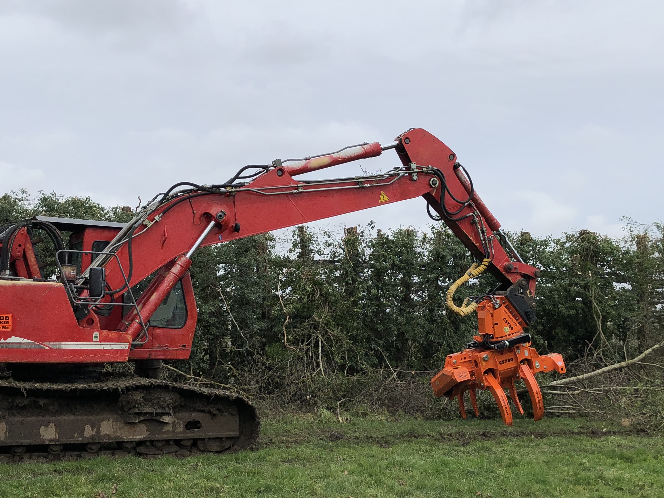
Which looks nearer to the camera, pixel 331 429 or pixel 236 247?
pixel 331 429

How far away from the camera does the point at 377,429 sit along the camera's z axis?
1099 centimetres

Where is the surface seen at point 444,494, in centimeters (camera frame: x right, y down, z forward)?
(102, 223, 728)

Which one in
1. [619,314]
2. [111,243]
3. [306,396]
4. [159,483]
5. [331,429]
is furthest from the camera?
[619,314]

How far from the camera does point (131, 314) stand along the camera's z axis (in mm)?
9346

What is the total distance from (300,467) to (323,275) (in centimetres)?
620

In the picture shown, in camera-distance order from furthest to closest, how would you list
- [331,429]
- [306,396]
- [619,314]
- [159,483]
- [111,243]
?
[619,314] → [306,396] → [331,429] → [111,243] → [159,483]

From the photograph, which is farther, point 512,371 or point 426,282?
point 426,282

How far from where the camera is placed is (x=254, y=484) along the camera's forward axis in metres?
7.52

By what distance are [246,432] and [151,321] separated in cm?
172

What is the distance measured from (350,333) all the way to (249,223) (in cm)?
492

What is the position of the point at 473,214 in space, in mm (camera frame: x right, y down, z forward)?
(1991, -479, 11383)

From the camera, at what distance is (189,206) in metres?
9.47

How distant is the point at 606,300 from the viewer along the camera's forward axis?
15.2 meters

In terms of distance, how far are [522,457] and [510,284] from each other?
11.0 ft

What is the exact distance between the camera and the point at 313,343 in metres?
13.9

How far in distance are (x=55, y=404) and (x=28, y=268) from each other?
69.8 inches

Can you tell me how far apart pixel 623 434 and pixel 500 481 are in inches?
152

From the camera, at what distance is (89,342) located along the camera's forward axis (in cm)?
877

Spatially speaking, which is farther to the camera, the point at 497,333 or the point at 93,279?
the point at 497,333

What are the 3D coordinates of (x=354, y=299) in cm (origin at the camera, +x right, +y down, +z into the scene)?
(39, 90, 1429)

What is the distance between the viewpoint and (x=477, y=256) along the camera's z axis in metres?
11.6

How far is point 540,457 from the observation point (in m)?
8.87
